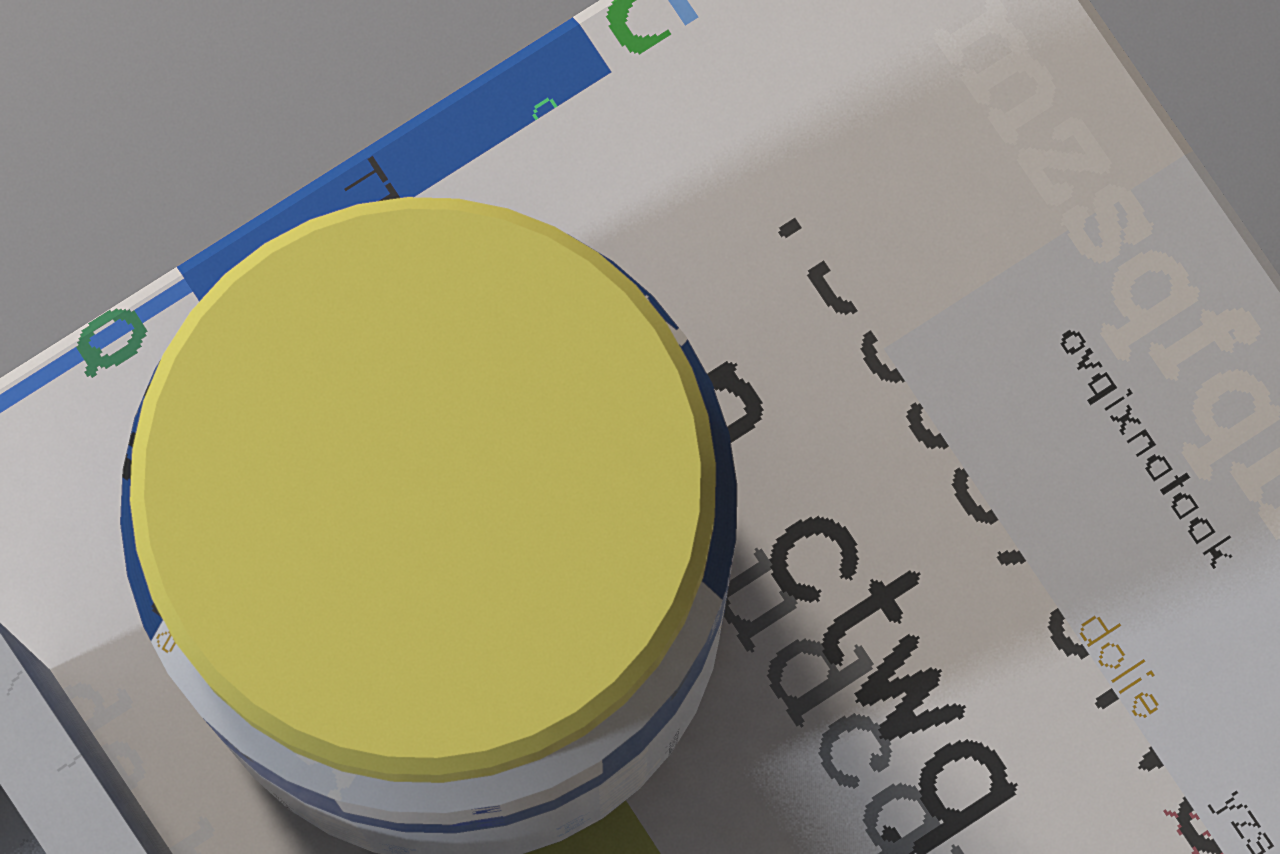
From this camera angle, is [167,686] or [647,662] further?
[167,686]

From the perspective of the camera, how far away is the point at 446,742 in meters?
0.57

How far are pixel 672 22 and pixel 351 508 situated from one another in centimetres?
15.4

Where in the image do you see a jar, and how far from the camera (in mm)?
(434, 525), 579 mm

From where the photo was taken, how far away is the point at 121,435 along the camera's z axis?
69.5 centimetres

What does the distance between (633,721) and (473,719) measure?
2.8 cm

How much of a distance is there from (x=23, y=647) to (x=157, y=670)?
1.57 inches

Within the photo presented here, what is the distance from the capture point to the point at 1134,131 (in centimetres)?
70.4

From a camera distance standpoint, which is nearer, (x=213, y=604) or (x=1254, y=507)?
(x=213, y=604)

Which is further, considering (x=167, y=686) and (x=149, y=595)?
(x=167, y=686)

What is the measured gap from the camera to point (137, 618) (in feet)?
2.26

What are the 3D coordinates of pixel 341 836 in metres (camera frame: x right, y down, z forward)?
(-0.045, 0.061, 0.670)

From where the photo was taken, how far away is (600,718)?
582 mm

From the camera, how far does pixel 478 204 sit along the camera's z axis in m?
0.59

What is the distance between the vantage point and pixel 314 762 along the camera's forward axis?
0.59 m

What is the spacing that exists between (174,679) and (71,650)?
98 mm

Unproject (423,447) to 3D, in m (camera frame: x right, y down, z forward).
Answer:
(-0.028, 0.003, 0.580)

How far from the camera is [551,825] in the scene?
2.124 feet
